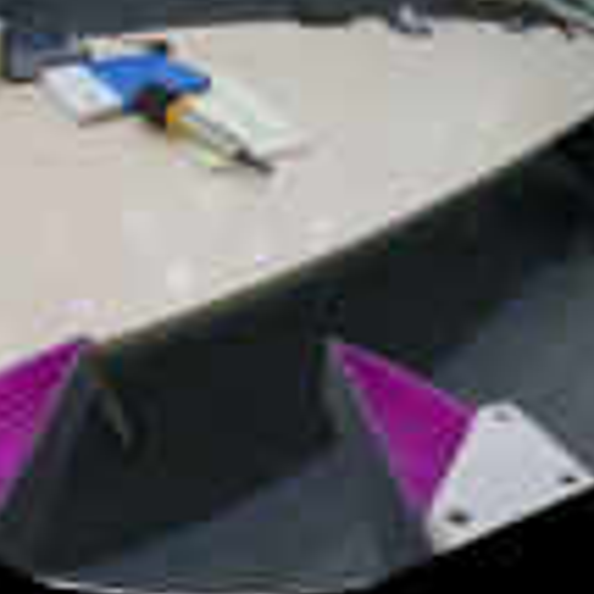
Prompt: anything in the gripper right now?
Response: No, the fingers are open with nothing between them.

Prompt: Which one is closer to the lens, the long beige table at pixel x=147, y=213 or the surface at x=435, y=430, in this image? Reply in plain English.
Response: the surface at x=435, y=430

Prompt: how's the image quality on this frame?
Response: It's blurry and low resolution, so fine detail is lost.

Prompt: distance from camera to the surface at x=58, y=202? Reply in plain English.
Response: About 605 mm from the camera.

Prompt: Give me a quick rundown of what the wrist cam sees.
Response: A pale table with a curved edge fills the upper part of the view, with a blue and white item, some pale paper-like pieces and a black and orange tool-like object on it. A few other small items sit near the far edge. Two gripper fingers with magenta ribbed inner faces show at the bottom, over a dark floor.

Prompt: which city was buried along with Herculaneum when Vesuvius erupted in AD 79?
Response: Pompeii was buried in that eruption.

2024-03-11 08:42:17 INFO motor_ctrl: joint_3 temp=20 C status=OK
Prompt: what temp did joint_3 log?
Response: 20 C

